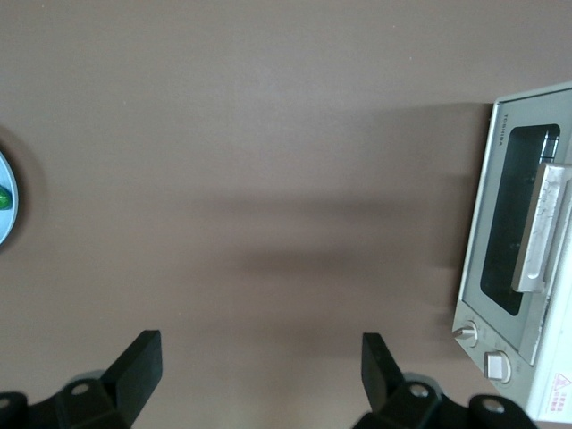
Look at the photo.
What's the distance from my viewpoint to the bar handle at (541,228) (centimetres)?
Somewhere near 34.3 centimetres.
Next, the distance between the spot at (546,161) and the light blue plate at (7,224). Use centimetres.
I'd say 73.3 centimetres.
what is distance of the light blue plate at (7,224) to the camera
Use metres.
About 0.525 metres.
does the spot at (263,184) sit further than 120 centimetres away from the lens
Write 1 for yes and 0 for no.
0
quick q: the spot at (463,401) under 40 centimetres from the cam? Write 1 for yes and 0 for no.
0
